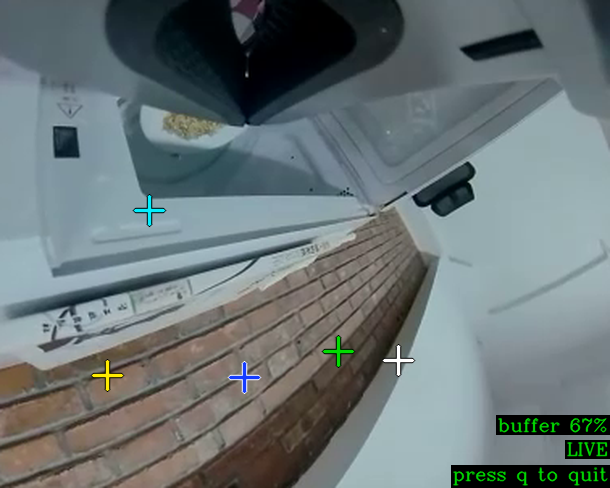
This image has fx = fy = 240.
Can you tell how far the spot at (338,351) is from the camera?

It's 73.8cm away.

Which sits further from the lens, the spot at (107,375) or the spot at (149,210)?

My answer is the spot at (107,375).

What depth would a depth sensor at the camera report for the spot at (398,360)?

The camera is 78.5cm from the spot at (398,360).

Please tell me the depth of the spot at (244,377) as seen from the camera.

46.5cm from the camera.

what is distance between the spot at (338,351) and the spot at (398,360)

Around 22.4cm, point to point.

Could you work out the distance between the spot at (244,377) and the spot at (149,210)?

Around 48.0cm, point to point.

